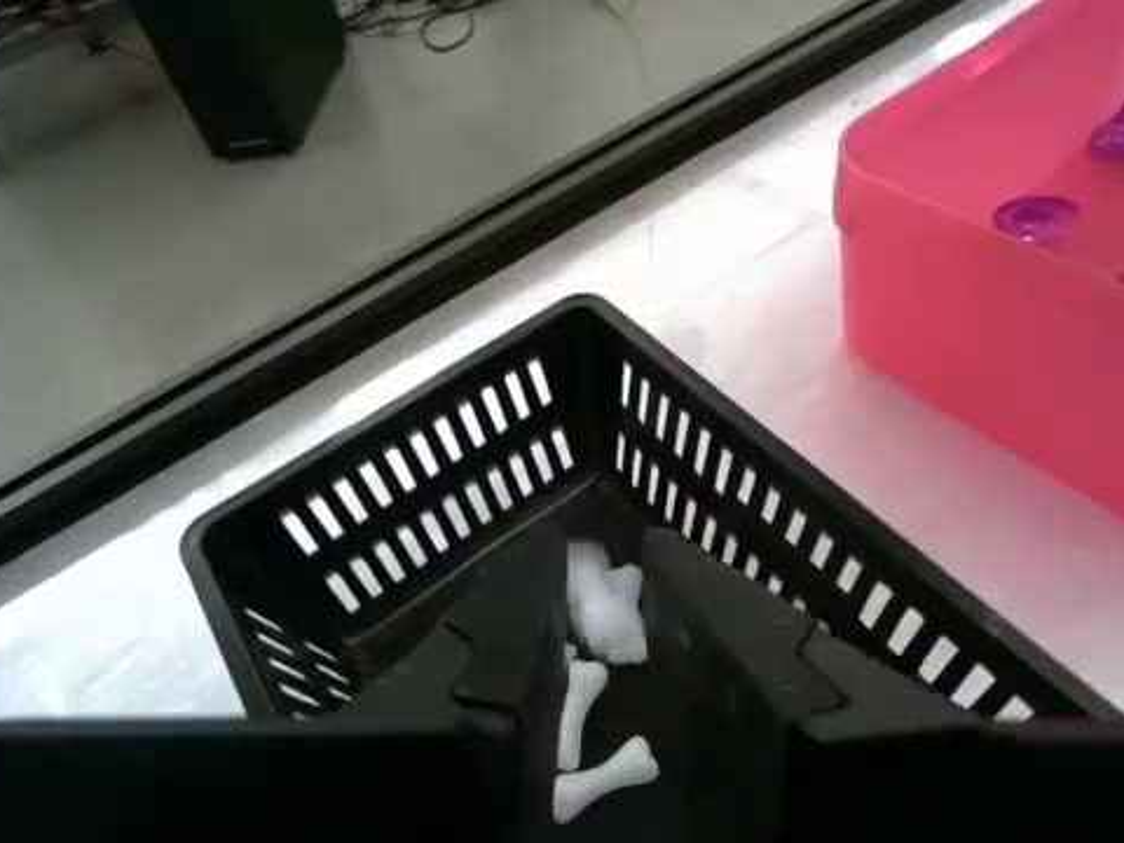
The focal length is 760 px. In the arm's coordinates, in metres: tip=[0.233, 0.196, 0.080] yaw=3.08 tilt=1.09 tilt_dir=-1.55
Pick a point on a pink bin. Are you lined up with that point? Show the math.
Pink bin: pixel (1099, 354)
Spot straight below the gripper: (636, 749)
Offset right in the image: about 0.105 m
Offset up in the image: about 0.060 m
Image right, in the arm's axes = (cos(yaw), sin(yaw)) = (cos(3.08), sin(3.08)) = (-0.998, 0.062)
Image up, in the arm's axes = (-sin(yaw), cos(yaw)) = (-0.062, -0.998)
Move = offset right * image right + offset up * image up = 0.105 * (-0.998, 0.062) + 0.060 * (-0.062, -0.998) = (-0.109, -0.053) m
Goal = tip + move = (0.233, 0.196) + (-0.109, -0.053) = (0.124, 0.143) m
Distance to move = sqrt((-0.109)^2 + (-0.053)^2) = 0.121 m
Lined up (within 0.02 m)? 0.121 >= 0.02, so no
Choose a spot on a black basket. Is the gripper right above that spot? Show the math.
Black basket: pixel (567, 413)
Spot straight below the gripper: (636, 749)
Offset right in the image: about -0.011 m
Offset up in the image: about 0.078 m
Image right, in the arm's axes = (cos(yaw), sin(yaw)) = (cos(3.08), sin(3.08)) = (-0.998, 0.062)
Image up, in the arm's axes = (-sin(yaw), cos(yaw)) = (-0.062, -0.998)
Move = offset right * image right + offset up * image up = -0.011 * (-0.998, 0.062) + 0.078 * (-0.062, -0.998) = (0.006, -0.079) m
Goal = tip + move = (0.233, 0.196) + (0.006, -0.079) = (0.239, 0.117) m
Distance to move = sqrt(0.006^2 + (-0.079)^2) = 0.079 m
Lined up (within 0.02 m)? 0.079 >= 0.02, so no
